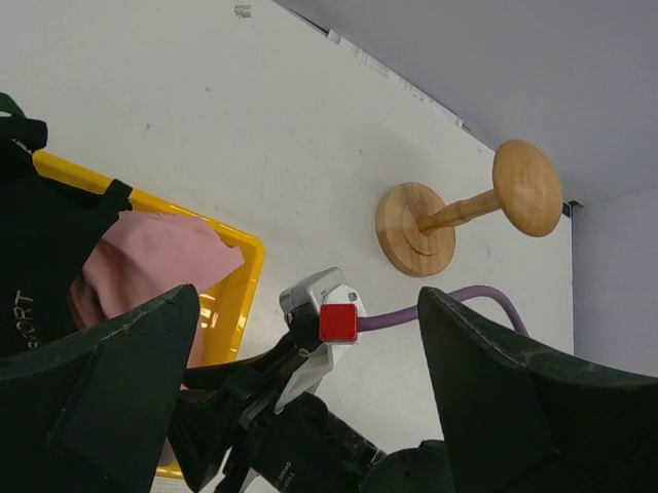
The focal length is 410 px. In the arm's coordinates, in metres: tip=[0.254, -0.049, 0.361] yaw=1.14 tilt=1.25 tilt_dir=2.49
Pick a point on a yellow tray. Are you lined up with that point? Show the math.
Yellow tray: at (227, 300)
Spot straight below the gripper: (144, 347)
Error right in the picture: about 0.082 m
Error up in the picture: about 0.055 m
Picture right, in the arm's axes = (cos(yaw), sin(yaw)) = (cos(1.14), sin(1.14)) = (0.418, 0.909)
Picture up, in the arm's axes = (-sin(yaw), cos(yaw)) = (-0.909, 0.418)
Move = error right * picture right + error up * picture up = 0.082 * (0.418, 0.909) + 0.055 * (-0.909, 0.418) = (-0.016, 0.098) m
Target = tip + move = (0.254, -0.049) + (-0.016, 0.098) = (0.238, 0.049) m
Distance to move = sqrt((-0.016)^2 + 0.098^2) = 0.099 m
Lined up (within 0.02 m)? 0.099 >= 0.02, so no
